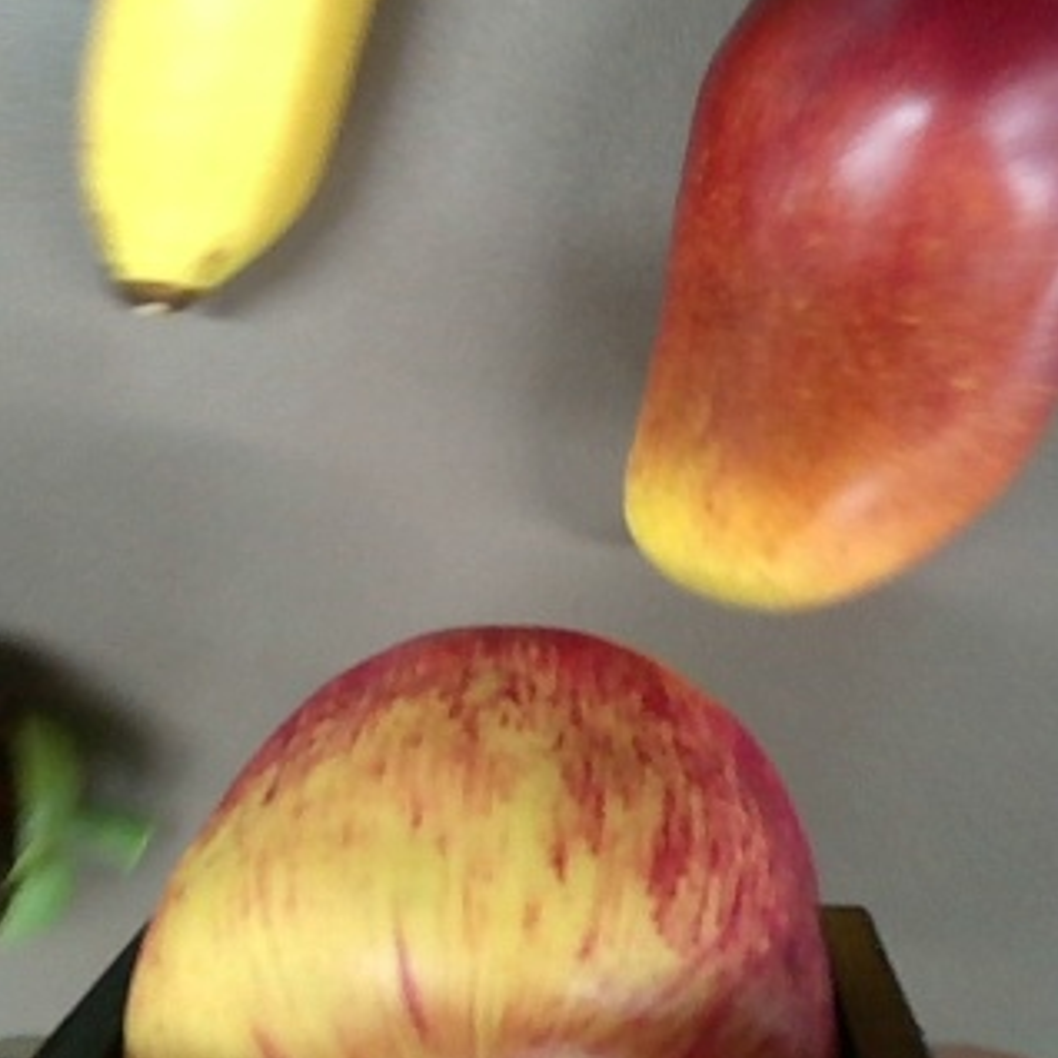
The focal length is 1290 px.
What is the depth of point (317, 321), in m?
0.231
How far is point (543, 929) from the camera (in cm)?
10.7
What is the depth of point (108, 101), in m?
0.192
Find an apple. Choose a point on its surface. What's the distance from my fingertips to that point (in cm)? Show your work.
Where the fingertips would meet: at (511, 997), depth: about 16.4 cm
Apple: at (484, 1009), depth: about 10.5 cm
Forward = object depth - fingertip depth = 10.5 - 16.4 = -5.9 cm
Right of the fingertips: about 0.1 cm
Down from the fingertips: about -2.1 cm
Total distance = sqrt(forward^2 + right^2 + down^2) = sqrt((-5.9)^2 + 0.1^2 + (-2.1)^2) = 6.3 cm
